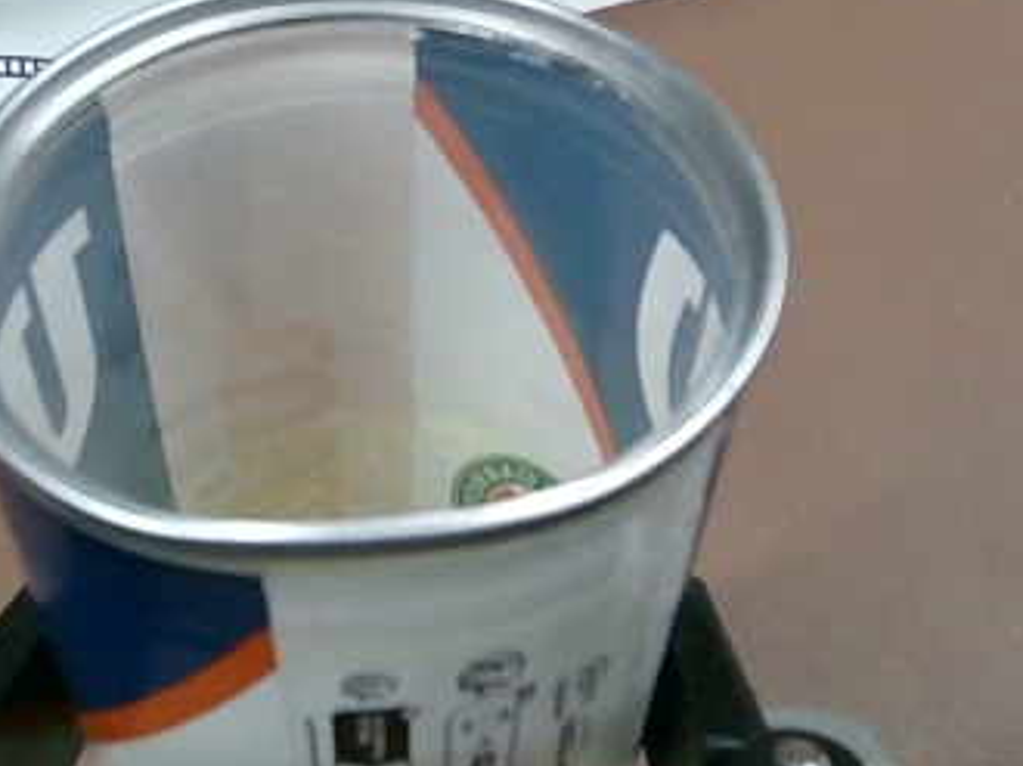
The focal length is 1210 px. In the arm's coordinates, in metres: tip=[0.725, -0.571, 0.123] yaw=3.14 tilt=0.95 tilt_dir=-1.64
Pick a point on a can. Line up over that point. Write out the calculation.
Can: at (373, 485)
Where the gripper would land: below the picture
Offset right in the picture ≈ -0.001 m
Offset up in the picture ≈ 0.035 m
Picture right, in the arm's axes = (cos(yaw), sin(yaw)) = (cos(3.14), sin(3.14)) = (-1.000, 0.002)
Picture up, in the arm's axes = (-sin(yaw), cos(yaw)) = (-0.002, -1.000)
Move = offset right × picture right + offset up × picture up = -0.001 × (-1.000, 0.002) + 0.035 × (-0.002, -1.000) = (0.001, -0.035) m
Goal = tip + move = (0.725, -0.571) + (0.001, -0.035) = (0.726, -0.606) m
Length of the move = √(0.001² + (-0.035)²) = 0.035 m
Already lined up (within 0.02 m)? 0.035 ≥ 0.02, so no
